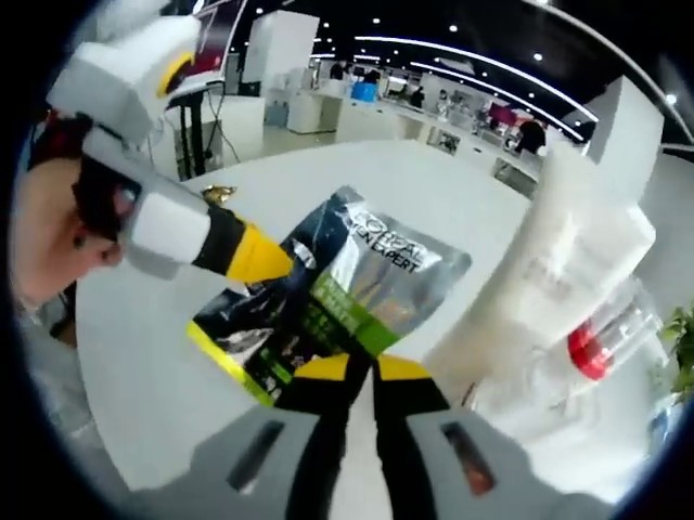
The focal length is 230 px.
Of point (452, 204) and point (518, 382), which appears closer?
point (518, 382)

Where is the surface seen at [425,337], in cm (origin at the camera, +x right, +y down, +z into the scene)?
(6.2, 7.8, 19.7)

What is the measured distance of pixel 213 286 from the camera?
187 mm

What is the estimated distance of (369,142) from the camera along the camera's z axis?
0.67 meters

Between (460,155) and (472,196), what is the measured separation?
1750mm

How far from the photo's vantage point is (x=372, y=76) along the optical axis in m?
3.75

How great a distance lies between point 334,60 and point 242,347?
5713 mm

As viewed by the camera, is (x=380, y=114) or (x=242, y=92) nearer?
(x=380, y=114)

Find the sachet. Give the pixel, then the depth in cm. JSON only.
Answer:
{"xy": [325, 309], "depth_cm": 13.9}

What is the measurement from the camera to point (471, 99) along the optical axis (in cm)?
392.7

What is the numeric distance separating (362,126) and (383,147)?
2.22 m

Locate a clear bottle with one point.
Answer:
(607,341)

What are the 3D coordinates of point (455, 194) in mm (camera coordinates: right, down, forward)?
(226, -141, 488)

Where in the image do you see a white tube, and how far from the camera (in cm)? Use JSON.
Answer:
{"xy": [542, 293], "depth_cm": 6.3}

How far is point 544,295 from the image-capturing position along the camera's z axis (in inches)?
2.45

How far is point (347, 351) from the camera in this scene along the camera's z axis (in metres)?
0.13

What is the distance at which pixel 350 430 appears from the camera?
4.91 inches

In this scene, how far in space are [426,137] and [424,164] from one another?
275.2 centimetres

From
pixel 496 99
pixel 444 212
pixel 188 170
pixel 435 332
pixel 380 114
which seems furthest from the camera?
pixel 496 99

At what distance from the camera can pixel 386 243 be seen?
149 millimetres
